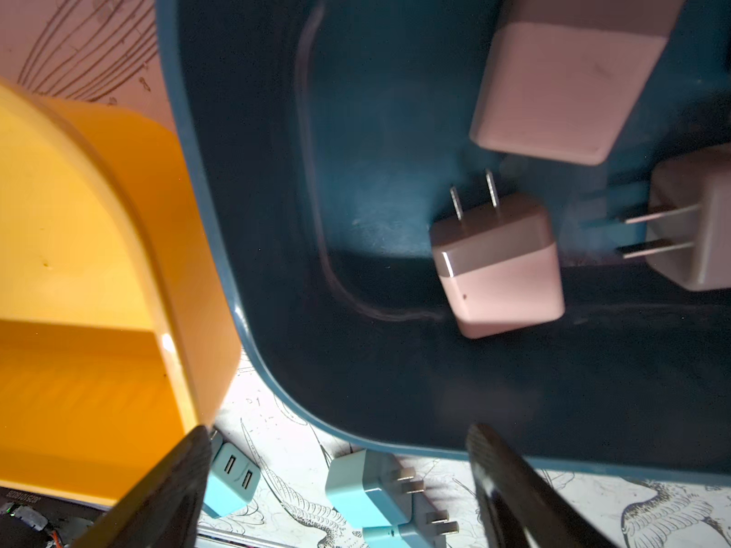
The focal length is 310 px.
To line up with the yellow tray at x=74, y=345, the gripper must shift left.
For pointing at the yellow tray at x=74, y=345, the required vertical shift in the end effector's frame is down.
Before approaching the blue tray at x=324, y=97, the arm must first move 0.3 inches to the left and 3.5 inches up.
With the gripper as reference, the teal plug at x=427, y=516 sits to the right.
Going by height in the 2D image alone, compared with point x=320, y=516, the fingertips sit higher.
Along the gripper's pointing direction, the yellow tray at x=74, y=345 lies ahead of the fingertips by 3.8 inches.
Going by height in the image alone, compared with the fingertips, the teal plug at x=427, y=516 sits lower.
